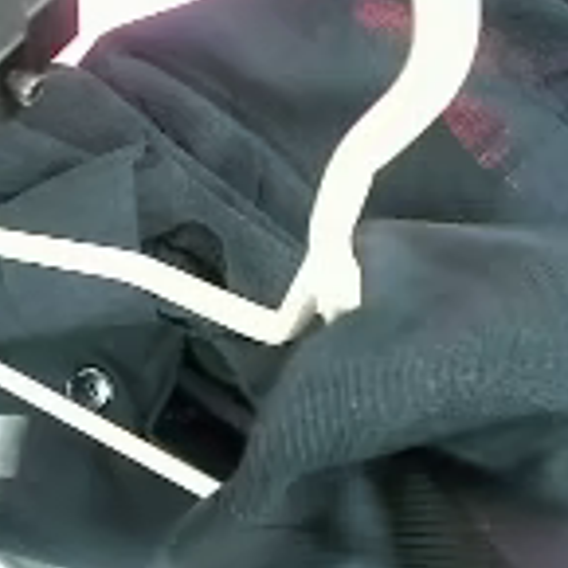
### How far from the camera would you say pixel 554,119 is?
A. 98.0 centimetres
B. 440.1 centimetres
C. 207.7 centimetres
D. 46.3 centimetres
D

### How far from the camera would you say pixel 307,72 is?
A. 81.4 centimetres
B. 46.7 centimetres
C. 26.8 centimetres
B

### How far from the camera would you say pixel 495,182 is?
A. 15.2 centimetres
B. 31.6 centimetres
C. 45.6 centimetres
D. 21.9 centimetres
C

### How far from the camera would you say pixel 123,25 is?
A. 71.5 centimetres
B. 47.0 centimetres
B

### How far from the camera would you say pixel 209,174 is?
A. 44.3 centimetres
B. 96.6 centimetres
A

